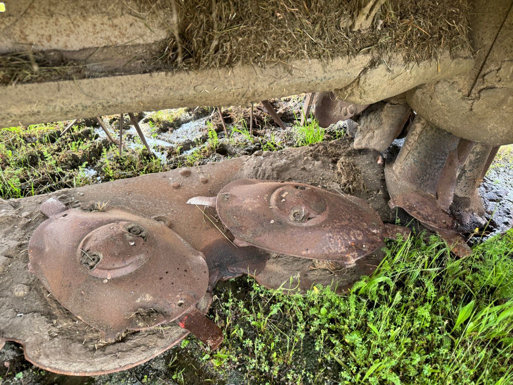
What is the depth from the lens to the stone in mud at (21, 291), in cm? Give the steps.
Opposite edges: (13, 290), (29, 290)
Actual span across the line of sight ≈ 3.3 cm
Span in pixels = 29 − 13 = 16 px
Focal length ≈ 380 px
Distance from the camera = focal length × actual span ÷ span in pixels = 380 × 3.3 ÷ 16 = 78.4 cm
